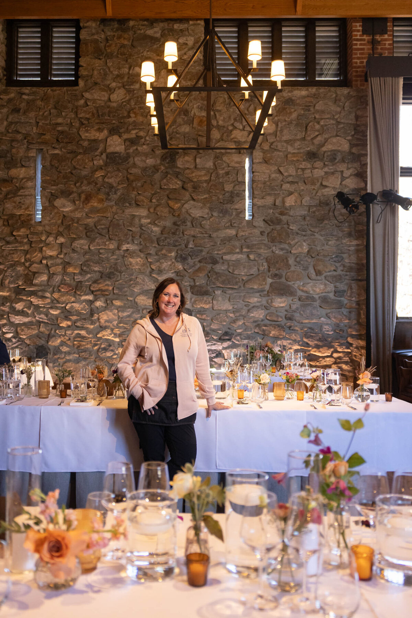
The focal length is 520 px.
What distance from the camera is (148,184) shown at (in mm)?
6832

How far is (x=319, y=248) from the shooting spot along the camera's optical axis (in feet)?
22.4

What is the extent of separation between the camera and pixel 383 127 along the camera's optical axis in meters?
6.68

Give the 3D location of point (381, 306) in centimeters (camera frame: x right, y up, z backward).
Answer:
(227, 4, -668)

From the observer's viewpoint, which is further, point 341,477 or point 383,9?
point 383,9

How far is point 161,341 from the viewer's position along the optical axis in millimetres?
3172

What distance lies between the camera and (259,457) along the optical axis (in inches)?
130

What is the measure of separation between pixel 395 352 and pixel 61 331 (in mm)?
4347

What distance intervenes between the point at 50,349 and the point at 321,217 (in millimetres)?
3960

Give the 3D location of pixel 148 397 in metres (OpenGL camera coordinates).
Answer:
(-0.34, -0.52, -3.08)

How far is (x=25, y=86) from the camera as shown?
22.9ft

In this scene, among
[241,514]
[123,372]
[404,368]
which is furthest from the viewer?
[404,368]

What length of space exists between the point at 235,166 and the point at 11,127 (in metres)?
3.00

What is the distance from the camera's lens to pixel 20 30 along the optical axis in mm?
7082

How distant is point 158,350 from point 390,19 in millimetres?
6193

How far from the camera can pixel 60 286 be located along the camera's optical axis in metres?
6.84

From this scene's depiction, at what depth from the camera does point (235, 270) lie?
269 inches

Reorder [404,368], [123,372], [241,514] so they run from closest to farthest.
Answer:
1. [241,514]
2. [123,372]
3. [404,368]

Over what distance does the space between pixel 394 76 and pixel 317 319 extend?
3.24 meters

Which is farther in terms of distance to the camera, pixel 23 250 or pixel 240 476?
pixel 23 250

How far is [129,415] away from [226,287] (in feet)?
12.7

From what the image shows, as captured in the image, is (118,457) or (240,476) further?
(118,457)

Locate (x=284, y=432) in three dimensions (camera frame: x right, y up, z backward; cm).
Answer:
(50, -79, -331)
